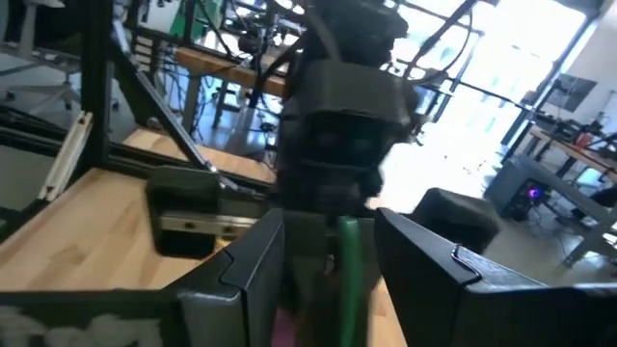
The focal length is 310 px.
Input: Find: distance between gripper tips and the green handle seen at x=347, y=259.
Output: 1.2 inches
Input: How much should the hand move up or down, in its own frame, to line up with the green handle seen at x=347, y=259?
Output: 1.0 inches down
